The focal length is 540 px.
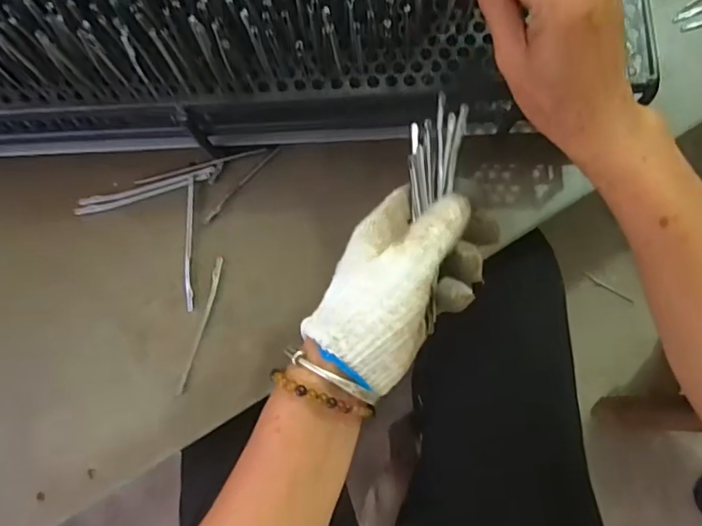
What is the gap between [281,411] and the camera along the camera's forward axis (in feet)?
0.908

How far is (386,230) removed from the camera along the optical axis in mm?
303

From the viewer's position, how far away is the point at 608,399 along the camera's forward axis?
87.3 centimetres

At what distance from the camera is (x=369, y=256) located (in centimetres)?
28.9

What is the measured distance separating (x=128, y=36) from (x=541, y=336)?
438 mm

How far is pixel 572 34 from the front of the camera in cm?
25.3

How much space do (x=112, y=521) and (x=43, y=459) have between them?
24.25 inches

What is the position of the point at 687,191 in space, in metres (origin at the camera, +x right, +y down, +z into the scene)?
(0.179, -0.038, 0.274)

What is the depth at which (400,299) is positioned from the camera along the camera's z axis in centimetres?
27.3

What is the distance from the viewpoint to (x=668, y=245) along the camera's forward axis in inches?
10.82

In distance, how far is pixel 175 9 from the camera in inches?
12.43

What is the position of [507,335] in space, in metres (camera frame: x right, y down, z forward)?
(0.168, 0.078, 0.564)

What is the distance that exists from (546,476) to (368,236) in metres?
0.373

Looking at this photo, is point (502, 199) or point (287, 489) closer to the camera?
point (287, 489)

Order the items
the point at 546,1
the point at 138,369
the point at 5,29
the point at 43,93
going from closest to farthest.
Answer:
the point at 546,1
the point at 5,29
the point at 43,93
the point at 138,369

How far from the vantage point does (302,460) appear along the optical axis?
278 mm

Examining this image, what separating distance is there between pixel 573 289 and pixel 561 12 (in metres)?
0.745

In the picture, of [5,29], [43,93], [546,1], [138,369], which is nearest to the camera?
[546,1]

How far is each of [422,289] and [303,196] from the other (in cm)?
17.1

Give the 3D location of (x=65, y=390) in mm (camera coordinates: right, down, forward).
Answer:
(-213, 96, 417)

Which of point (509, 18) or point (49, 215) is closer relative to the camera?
point (509, 18)

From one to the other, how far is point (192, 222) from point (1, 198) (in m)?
0.153
